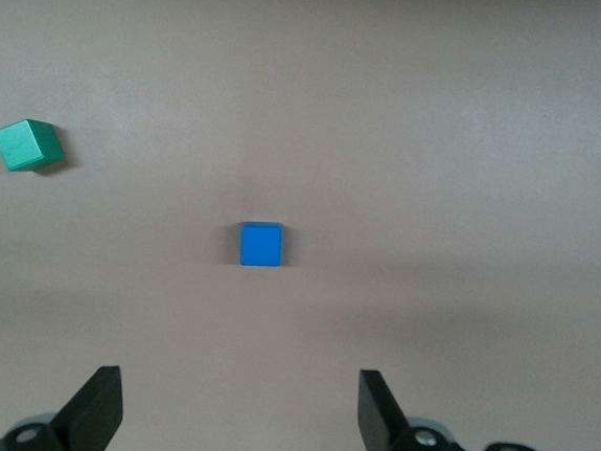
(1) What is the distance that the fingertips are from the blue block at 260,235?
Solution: About 0.337 m.
